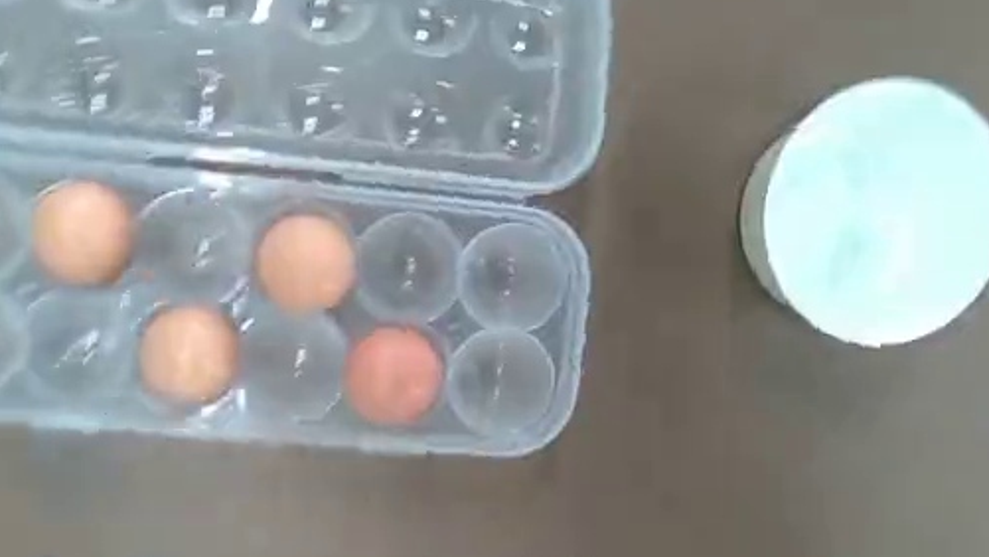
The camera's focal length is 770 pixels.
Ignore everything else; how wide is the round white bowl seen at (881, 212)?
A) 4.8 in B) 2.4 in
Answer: A)
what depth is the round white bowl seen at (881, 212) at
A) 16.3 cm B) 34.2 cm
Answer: B)
